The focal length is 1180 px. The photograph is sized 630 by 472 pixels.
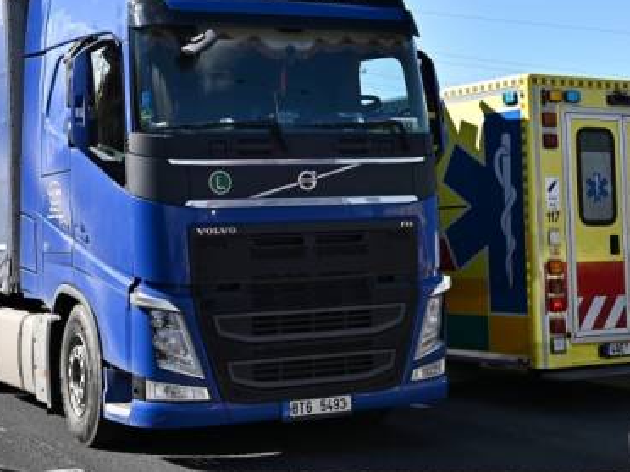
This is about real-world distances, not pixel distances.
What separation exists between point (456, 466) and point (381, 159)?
208 cm

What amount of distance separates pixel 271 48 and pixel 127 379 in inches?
95.8

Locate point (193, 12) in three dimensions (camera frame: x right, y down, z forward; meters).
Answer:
(-0.81, -1.49, 7.73)

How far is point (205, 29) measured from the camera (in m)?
7.74

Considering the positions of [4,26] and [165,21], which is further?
[4,26]

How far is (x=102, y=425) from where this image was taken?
320 inches

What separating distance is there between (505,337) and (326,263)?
298 centimetres

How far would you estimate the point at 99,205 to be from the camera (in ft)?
26.3

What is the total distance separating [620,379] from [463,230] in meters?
2.69

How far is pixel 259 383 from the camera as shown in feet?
25.3

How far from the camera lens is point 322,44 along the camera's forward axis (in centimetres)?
811

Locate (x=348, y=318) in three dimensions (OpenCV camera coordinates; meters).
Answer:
(0.22, 0.55, 7.95)

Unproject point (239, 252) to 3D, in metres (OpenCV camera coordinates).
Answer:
(-0.49, 0.11, 7.61)

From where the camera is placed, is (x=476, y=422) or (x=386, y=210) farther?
(x=476, y=422)

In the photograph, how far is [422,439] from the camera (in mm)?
8769

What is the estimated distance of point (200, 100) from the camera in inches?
301

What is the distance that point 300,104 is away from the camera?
7942mm

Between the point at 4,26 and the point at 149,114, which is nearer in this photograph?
the point at 149,114

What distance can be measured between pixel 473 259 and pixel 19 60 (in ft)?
14.2

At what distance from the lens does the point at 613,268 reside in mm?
10258

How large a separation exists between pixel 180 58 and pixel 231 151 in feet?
2.31
